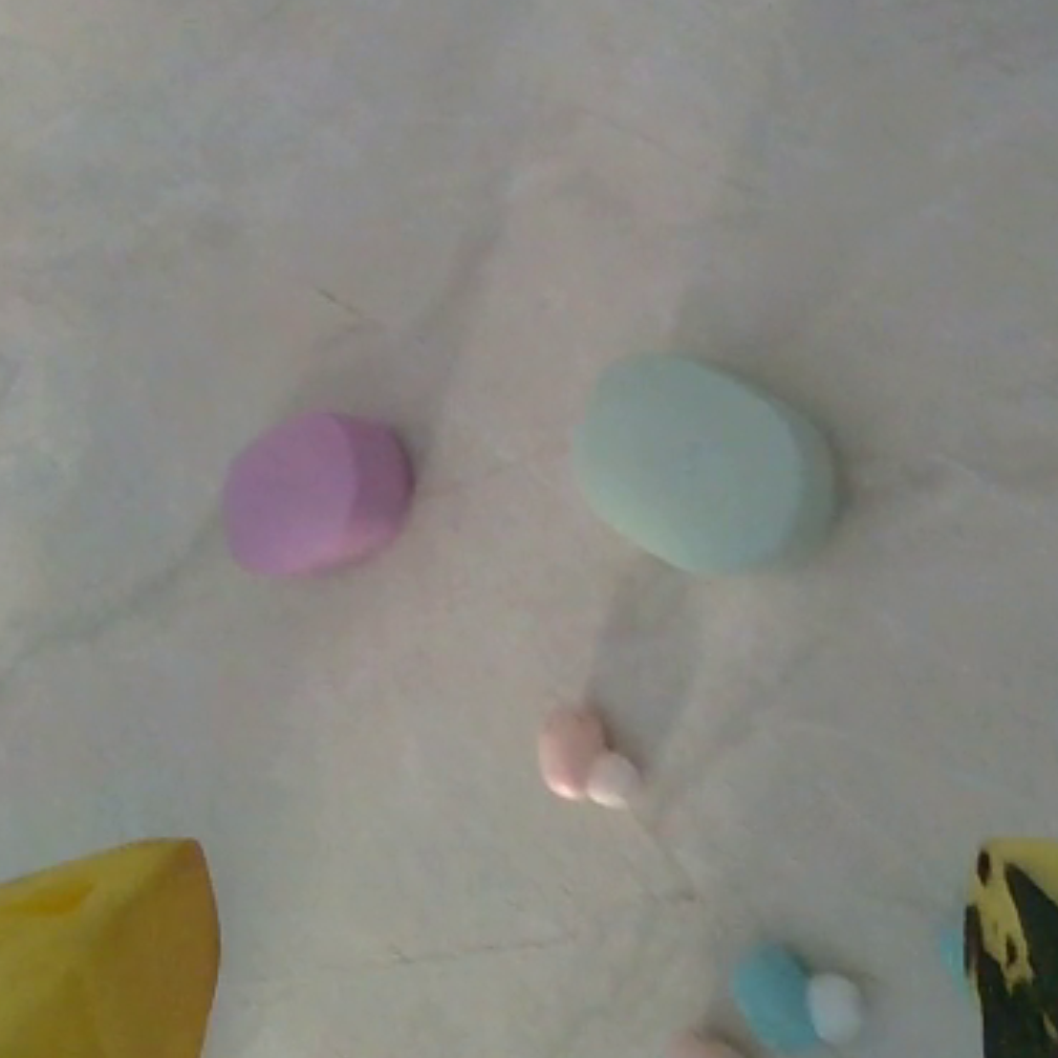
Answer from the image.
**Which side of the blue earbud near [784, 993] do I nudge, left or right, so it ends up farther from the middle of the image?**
left

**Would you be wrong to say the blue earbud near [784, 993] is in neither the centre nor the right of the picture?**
yes

